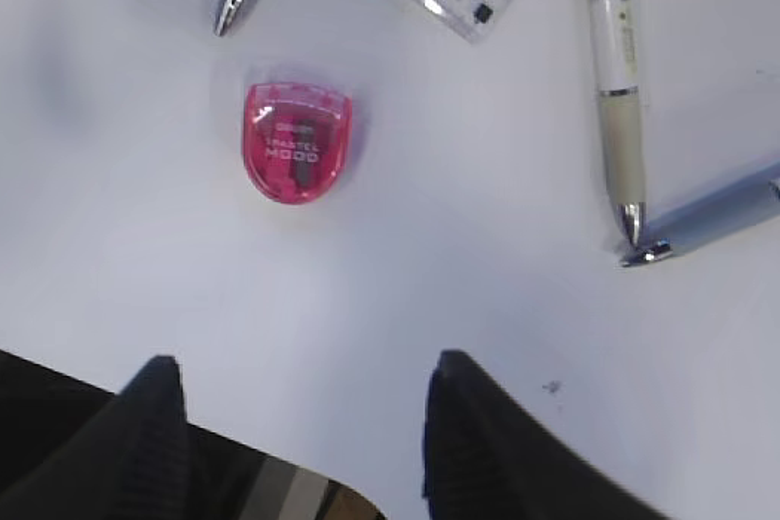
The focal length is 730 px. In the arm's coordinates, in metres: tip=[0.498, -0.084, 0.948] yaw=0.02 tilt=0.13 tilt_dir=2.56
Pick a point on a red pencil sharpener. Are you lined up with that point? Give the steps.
Red pencil sharpener: pixel (296, 134)
Spot straight below the gripper: (336, 159)
Error right in the image ≈ -0.014 m
Error up in the image ≈ 0.008 m
Image right, in the arm's axes = (cos(yaw), sin(yaw)) = (cos(0.02), sin(0.02)) = (1.000, 0.020)
Image up, in the arm's axes = (-sin(yaw), cos(yaw)) = (-0.020, 1.000)
Move = error right * image right + error up * image up = -0.014 * (1.000, 0.020) + 0.008 * (-0.020, 1.000) = (-0.014, 0.008) m
New position = tip + move = (0.498, -0.084) + (-0.014, 0.008) = (0.484, -0.076) m
Distance to move = sqrt((-0.014)^2 + 0.008^2) = 0.016 m
Lined up (within 0.02 m)? 0.016 < 0.02, so yes
